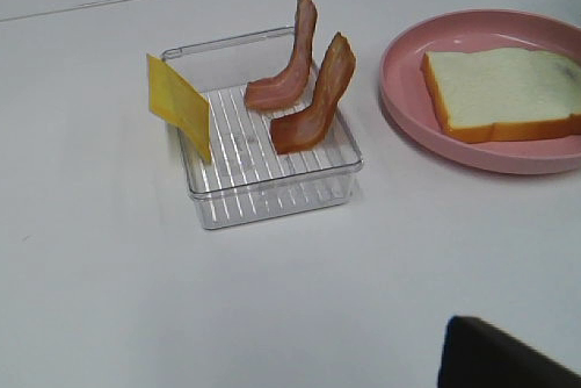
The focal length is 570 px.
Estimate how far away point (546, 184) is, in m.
0.457
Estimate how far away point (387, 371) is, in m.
0.370
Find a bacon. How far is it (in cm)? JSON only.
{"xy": [300, 84], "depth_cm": 53.0}
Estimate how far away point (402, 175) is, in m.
0.476
